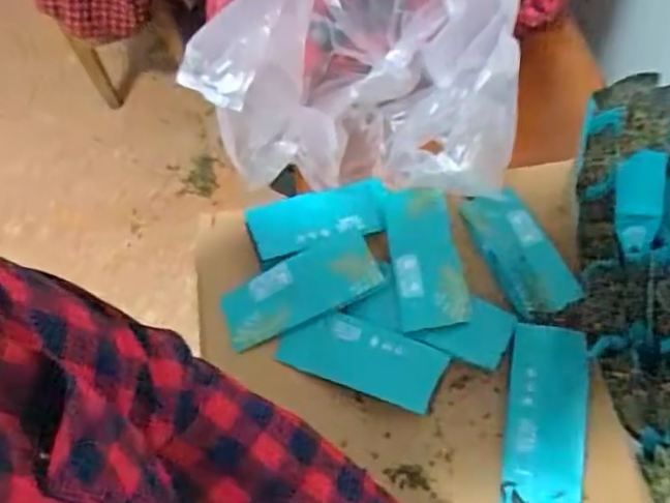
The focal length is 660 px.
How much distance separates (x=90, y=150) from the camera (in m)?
1.48

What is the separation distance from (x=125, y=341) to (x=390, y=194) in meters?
0.30

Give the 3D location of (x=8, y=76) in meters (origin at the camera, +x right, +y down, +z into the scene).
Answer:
(-0.808, -0.434, 1.627)

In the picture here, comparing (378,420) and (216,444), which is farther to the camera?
(378,420)

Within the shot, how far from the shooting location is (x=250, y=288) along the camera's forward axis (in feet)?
1.78

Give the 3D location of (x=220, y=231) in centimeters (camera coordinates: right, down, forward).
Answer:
(-10.4, -1.8, 59.6)

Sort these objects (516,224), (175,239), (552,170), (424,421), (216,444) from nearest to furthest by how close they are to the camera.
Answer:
(216,444)
(424,421)
(516,224)
(552,170)
(175,239)

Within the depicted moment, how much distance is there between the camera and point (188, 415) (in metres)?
0.37

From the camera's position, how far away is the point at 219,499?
363 millimetres

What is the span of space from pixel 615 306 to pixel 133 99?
137.9 centimetres

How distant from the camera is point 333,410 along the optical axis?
20.26 inches

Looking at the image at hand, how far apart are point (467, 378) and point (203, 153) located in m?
1.05

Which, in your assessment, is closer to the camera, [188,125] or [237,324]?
[237,324]

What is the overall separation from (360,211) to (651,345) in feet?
0.88

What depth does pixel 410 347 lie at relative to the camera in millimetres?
507

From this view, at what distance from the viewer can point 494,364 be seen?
49.8cm

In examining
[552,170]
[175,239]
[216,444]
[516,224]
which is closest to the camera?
[216,444]

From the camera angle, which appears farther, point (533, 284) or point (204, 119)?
point (204, 119)

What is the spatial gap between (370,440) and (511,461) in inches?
4.07

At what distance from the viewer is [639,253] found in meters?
0.43

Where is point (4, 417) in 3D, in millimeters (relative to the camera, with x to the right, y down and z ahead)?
(-119, 60, 237)

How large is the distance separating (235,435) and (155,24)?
1.24 m

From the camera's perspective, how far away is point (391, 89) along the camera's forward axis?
82.5 centimetres
